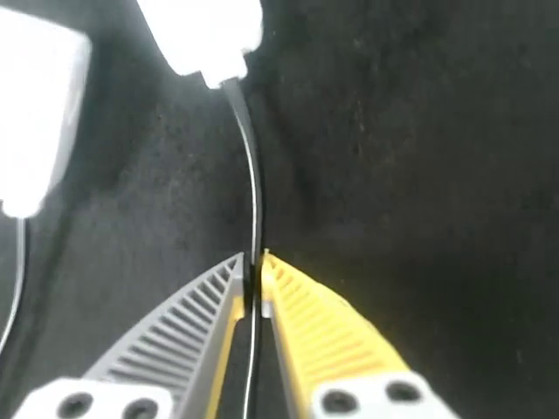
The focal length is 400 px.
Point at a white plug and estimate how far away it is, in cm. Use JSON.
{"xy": [45, 56], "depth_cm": 9.8}
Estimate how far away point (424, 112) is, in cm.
12.3
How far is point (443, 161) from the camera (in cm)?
12.6
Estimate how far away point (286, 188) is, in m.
0.130
